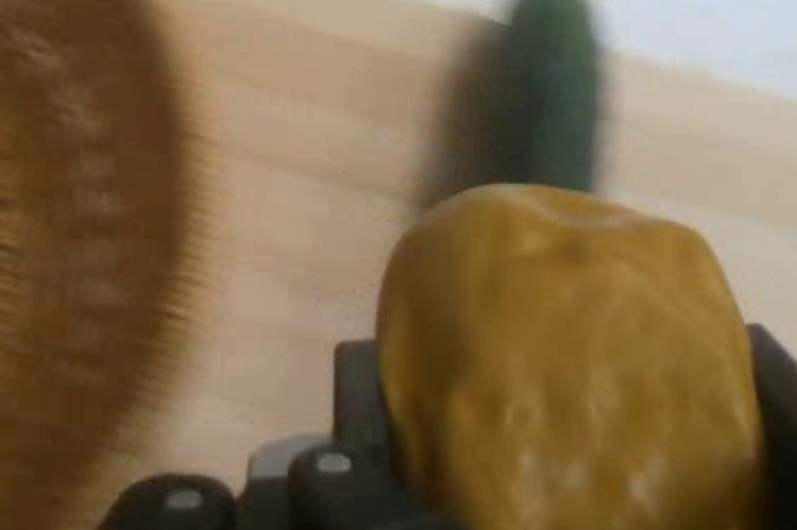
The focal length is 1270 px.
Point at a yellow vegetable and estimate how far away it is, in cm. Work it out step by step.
Position in the image: (567, 366)
Endpoints: (390, 406), (750, 379)
Span in pixels = sqrt((750 - 390)^2 + (406 - 379)^2) = 361 px
Actual span ≈ 4.3 cm
Depth = focal length * actual span / span in pixels = 1270 * 4.3 / 361 = 15.1 cm
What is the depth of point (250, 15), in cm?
39.0
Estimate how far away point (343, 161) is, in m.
0.380
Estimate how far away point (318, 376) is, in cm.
35.6
